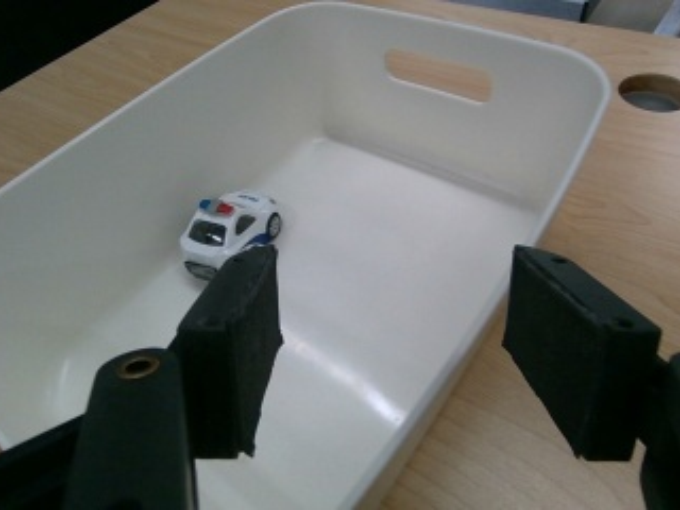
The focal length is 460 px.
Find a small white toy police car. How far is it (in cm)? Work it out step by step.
Position in the image: (236, 222)
Opposite edges: (183, 254), (271, 199)
Size in pixels = √((271 - 183)² + (254 - 199)²) = 104 px
Physical size ≈ 6.0 cm
Distance = focal length × physical size / size in pixels = 460 × 6.0 / 104 = 26.5 cm
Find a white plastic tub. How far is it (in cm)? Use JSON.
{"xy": [415, 175], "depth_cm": 30.6}
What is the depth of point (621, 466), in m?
0.189
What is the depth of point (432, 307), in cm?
24.5
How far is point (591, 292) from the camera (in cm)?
7.9
